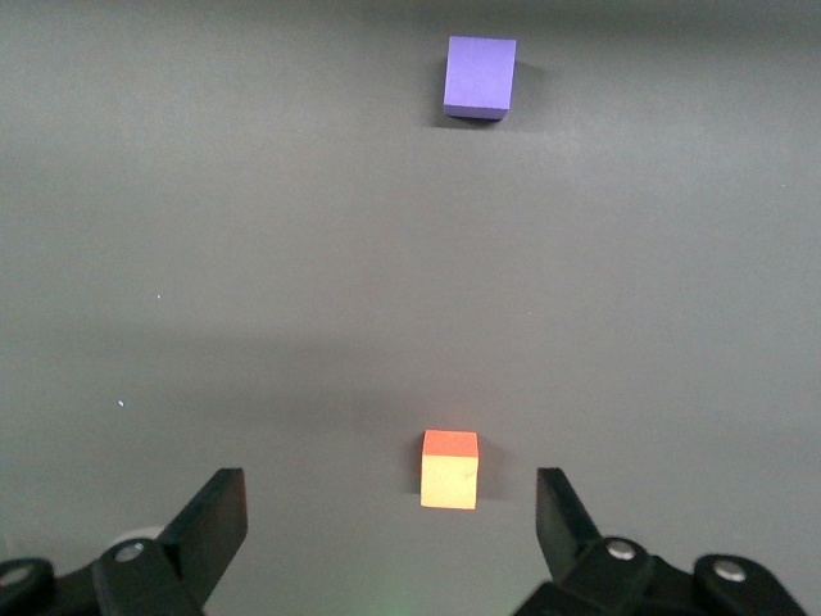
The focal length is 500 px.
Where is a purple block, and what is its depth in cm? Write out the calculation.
Position in the image: (480, 63)
Edges: (447, 75), (512, 81)
Size in pixels = sqrt((512 - 447)^2 + (81 - 75)^2) = 65 px
Actual size ≈ 5.9 cm
Depth = focal length * actual size / size in pixels = 500 * 5.9 / 65 = 45.4 cm
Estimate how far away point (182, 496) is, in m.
0.631
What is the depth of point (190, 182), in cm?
54.7
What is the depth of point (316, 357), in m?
0.579
